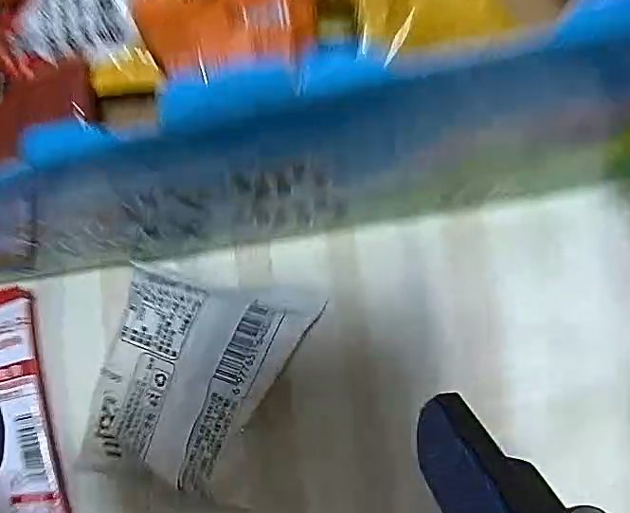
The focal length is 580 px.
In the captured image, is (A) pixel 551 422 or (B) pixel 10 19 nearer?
(A) pixel 551 422

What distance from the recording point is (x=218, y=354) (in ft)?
0.677

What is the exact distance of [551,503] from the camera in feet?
0.263

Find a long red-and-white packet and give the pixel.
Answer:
(15, 430)

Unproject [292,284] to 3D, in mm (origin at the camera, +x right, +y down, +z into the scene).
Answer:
(-8, 11, 219)

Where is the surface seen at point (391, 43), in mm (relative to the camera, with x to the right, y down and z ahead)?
(27, -68, 180)

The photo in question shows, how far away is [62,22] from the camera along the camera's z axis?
0.235 m

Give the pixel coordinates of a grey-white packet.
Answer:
(195, 392)

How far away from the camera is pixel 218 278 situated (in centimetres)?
22.7

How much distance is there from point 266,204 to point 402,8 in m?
0.080

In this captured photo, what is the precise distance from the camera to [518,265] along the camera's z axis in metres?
0.200

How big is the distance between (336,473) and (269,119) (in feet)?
0.445

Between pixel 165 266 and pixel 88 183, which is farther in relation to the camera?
pixel 165 266

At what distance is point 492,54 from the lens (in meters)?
0.106

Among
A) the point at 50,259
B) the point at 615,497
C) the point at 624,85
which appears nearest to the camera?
the point at 624,85

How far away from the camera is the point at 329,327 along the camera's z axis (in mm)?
213

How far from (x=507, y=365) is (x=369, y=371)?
0.049 meters

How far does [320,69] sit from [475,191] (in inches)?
3.69

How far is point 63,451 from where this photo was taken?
0.225 meters
